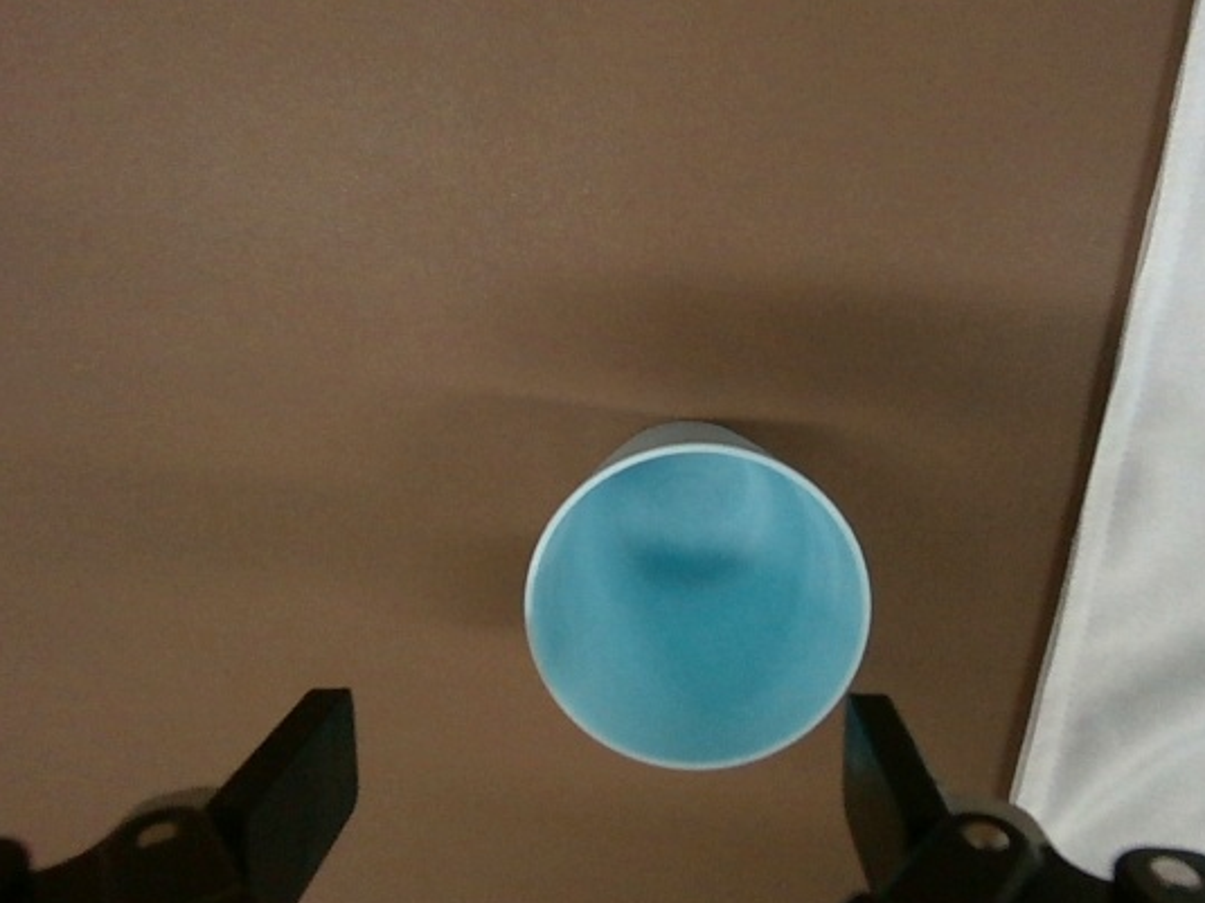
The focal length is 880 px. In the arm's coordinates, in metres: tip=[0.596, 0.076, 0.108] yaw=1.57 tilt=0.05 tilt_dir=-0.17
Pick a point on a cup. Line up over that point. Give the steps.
Cup: at (697, 602)
Where the gripper would land: (622, 575)
Offset right in the picture ≈ 0.022 m
Offset up in the picture ≈ -0.009 m
Picture right, in the arm's axes = (cos(yaw), sin(yaw)) = (cos(1.57), sin(1.57)) = (0.001, 1.000)
Picture up, in the arm's axes = (-sin(yaw), cos(yaw)) = (-1.000, 0.001)
Move = offset right · picture right + offset up · picture up = 0.022 · (0.001, 1.000) + (-0.009) · (-1.000, 0.001) = (0.009, 0.022) m
New position = tip + move = (0.596, 0.076) + (0.009, 0.022) = (0.605, 0.098) m
Distance to move = √(0.009² + 0.022²) = 0.024 m
Lined up before moving (within 0.02 m)? 0.024 ≥ 0.02, so no
